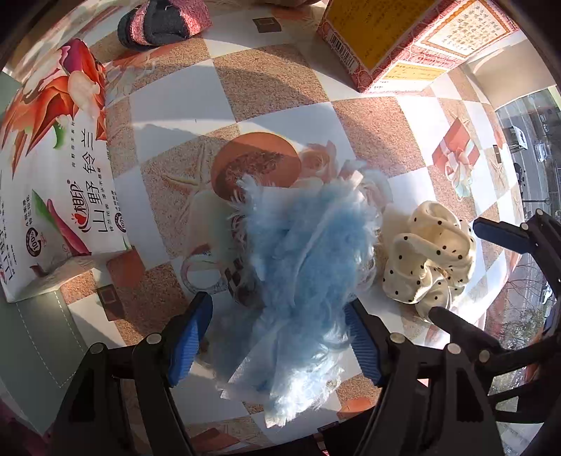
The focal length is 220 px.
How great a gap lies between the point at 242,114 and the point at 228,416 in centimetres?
21.2

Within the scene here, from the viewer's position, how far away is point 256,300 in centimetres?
12.5

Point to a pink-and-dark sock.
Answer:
(161, 21)

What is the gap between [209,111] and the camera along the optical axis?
113mm

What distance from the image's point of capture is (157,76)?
0.105 m

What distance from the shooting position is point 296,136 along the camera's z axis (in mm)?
122

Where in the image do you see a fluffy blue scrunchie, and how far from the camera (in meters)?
(309, 266), 0.095 meters

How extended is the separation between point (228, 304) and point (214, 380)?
60 mm

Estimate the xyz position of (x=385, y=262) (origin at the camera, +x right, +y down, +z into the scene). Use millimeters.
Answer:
(75, 15, 133)

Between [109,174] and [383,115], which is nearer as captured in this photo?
[109,174]

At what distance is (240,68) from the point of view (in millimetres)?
113

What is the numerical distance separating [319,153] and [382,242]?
71 millimetres

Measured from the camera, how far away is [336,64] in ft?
0.396

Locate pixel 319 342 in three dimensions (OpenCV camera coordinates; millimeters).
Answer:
(22, 50, 96)

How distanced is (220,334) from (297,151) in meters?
0.122

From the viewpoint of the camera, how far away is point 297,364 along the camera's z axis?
0.306ft

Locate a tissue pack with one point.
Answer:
(52, 175)

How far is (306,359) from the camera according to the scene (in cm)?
9.4

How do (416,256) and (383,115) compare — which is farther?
(383,115)
